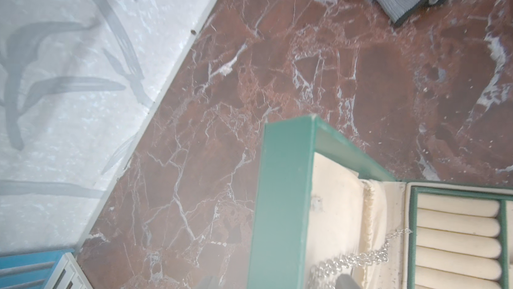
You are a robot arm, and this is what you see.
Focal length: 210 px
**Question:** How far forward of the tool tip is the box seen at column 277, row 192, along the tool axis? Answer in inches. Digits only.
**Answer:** 0.5

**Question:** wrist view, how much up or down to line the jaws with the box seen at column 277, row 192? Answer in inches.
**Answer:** 1.6 up

